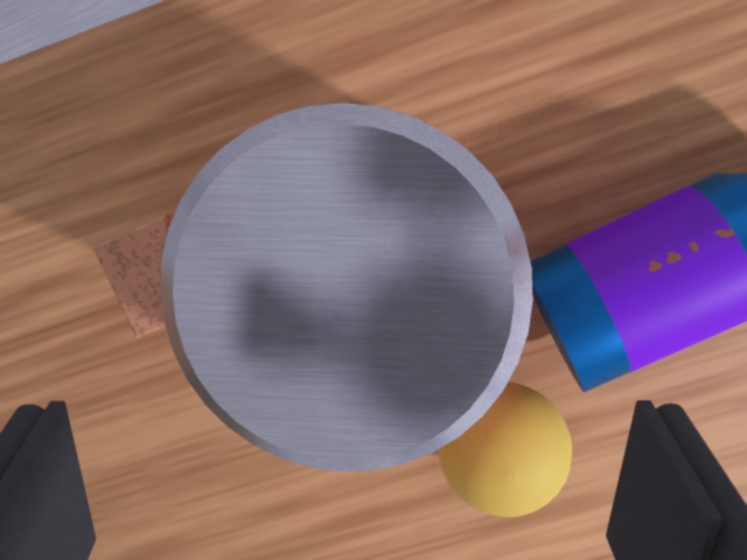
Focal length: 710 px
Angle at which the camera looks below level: 80°
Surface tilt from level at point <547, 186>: 0°
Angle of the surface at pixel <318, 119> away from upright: 46°
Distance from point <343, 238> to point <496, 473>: 10.9 cm
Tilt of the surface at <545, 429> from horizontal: 50°
